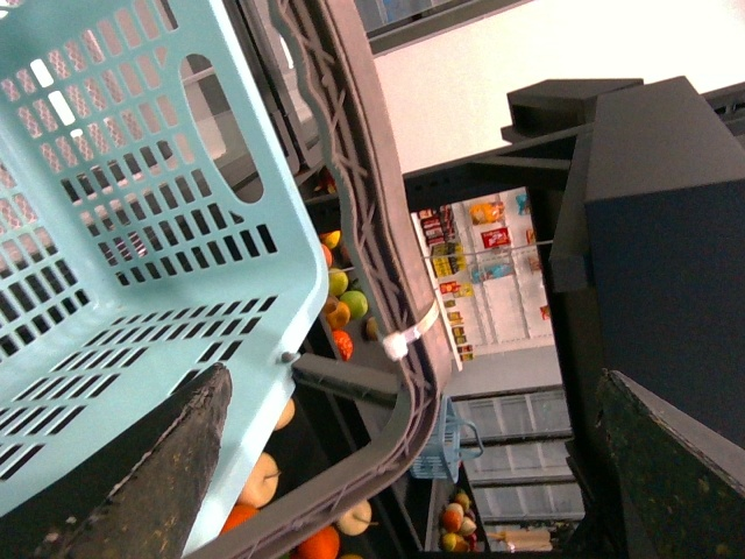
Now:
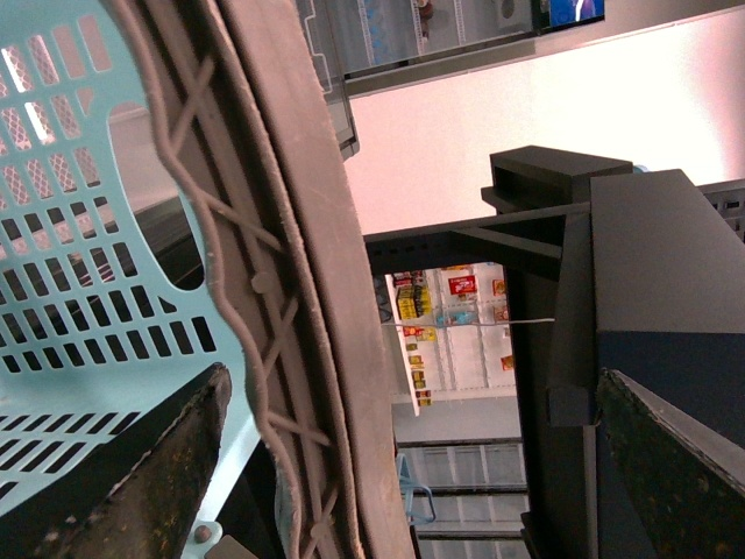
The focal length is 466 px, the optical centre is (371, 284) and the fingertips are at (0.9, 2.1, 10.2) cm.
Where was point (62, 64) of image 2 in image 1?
[141, 29]
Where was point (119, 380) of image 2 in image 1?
[204, 283]
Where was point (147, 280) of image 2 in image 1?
[219, 198]
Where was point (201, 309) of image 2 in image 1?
[263, 217]
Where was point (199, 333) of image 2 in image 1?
[263, 238]
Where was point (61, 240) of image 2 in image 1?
[152, 173]
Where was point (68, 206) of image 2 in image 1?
[155, 144]
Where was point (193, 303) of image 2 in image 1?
[257, 213]
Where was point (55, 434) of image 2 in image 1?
[165, 321]
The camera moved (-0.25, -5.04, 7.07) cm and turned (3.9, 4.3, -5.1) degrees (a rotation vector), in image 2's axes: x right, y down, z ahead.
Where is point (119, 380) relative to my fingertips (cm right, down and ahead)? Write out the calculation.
Match in image 1: (204, 283)
Lens distortion: small
Corrected for the turn = (204, 283) rotated by (-3.9, -4.3, 5.1) degrees = (163, 298)
Parallax in y = 298 - 380 = -82 px
Pixels from centre = 298 - 284 = 14 px
Depth = (focal length * move down - pixels from centre * move ahead) / parallax = (466 * (-5.04) - 14 * 7.07) / (-82) = (-2348.64 - 98.98) / (-82) = -2447.62 / (-82) = 29.8 cm
Right of the camera ≈ -16.3 cm
Down from the camera ≈ 6.2 cm
Offset = (right, down, depth) - fingertips = (-16.3, 6.2, 29.8) - (0.9, 2.1, 10.2) = (-17.2, 4.1, 19.6) cm
Between the fingers? no
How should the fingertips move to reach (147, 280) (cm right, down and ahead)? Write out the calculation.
Match in image 1: (219, 198)
Lens distortion: small
Corrected for the turn = (219, 198) rotated by (-3.9, -4.3, 5.1) degrees = (188, 214)
Parallax in y = 214 - 280 = -66 px
Pixels from centre = 214 - 284 = -70 px
Depth = (focal length * move down - pixels from centre * move ahead) / parallax = (466 * (-5.04) - (-70) * 7.07) / (-66) = (-2348.64 - (-494.9)) / (-66) = -1853.74 / (-66) = 28.1 cm
Right of the camera ≈ -13.7 cm
Down from the camera ≈ -0.3 cm
Offset = (right, down, depth) - fingertips = (-13.7, -0.3, 28.1) - (0.9, 2.1, 10.2) = (-14.6, -2.4, 17.9) cm
Between the fingers? no
